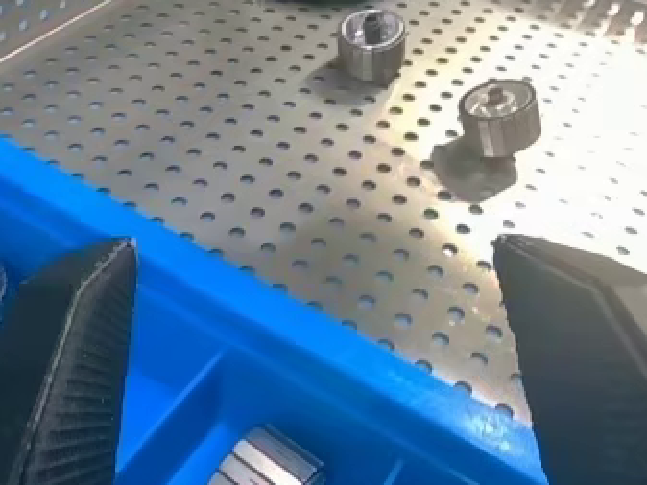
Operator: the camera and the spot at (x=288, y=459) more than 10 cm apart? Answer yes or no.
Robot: yes
